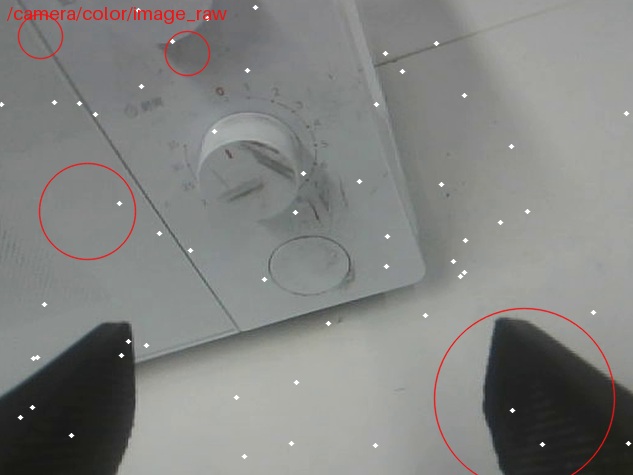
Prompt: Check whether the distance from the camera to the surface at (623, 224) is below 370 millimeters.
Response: yep

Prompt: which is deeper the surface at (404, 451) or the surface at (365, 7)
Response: surface at (365, 7)

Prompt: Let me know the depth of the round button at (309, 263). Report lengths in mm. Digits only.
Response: 268

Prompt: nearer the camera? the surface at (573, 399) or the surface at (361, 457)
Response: surface at (573, 399)

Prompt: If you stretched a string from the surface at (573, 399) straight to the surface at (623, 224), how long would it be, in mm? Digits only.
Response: 225

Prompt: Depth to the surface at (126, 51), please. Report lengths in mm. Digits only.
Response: 200

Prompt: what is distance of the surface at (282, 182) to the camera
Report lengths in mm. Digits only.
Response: 217

